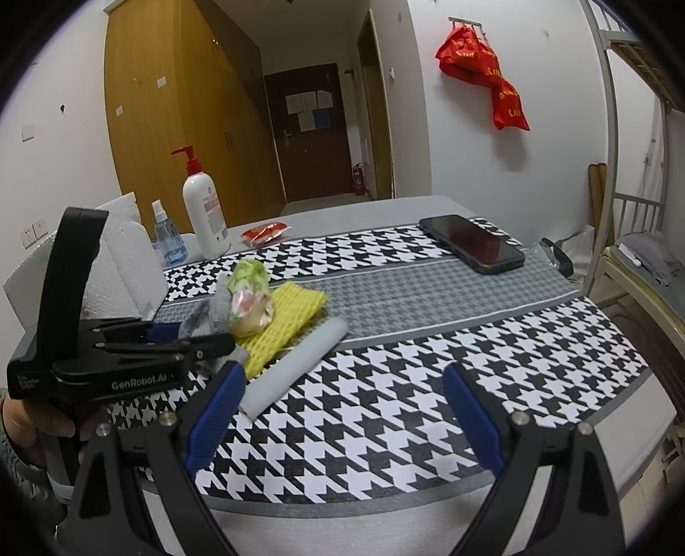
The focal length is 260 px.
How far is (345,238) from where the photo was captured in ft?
1.29

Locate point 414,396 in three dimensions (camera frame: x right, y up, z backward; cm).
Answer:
(4.7, -7.8, -15.5)

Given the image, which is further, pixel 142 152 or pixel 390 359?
pixel 142 152

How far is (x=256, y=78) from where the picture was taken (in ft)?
8.27

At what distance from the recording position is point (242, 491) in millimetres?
107

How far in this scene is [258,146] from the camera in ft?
8.59

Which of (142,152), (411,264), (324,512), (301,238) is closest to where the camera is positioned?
(324,512)

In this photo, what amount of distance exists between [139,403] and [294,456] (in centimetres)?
16.0

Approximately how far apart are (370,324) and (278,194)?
3505 millimetres

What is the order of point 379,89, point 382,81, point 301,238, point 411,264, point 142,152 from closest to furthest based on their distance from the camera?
point 411,264 < point 301,238 < point 142,152 < point 382,81 < point 379,89

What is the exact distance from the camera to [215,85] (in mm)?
1436

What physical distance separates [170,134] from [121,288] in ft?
4.64

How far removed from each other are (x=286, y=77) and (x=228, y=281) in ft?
13.12

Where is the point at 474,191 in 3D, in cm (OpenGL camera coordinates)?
(72.9, 48.8, -127.3)

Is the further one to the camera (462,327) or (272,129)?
(272,129)

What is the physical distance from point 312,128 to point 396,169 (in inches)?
84.63

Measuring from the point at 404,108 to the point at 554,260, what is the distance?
1283 millimetres

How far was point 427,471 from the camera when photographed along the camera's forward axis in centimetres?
10.9

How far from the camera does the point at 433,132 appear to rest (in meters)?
1.11

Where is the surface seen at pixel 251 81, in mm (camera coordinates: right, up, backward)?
(-1075, 2353, -2332)

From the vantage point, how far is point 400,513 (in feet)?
0.30

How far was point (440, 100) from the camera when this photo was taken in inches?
40.27

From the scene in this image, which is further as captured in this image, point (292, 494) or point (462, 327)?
point (462, 327)
